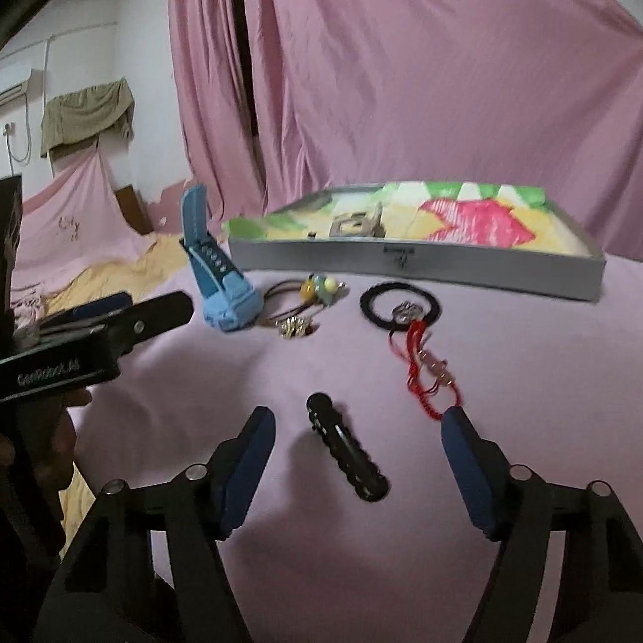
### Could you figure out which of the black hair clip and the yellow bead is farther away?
yellow bead

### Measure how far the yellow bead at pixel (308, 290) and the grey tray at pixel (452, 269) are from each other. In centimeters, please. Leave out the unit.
10.7

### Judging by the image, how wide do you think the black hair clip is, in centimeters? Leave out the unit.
1.3

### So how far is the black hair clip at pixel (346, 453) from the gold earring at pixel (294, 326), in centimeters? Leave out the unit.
10.2

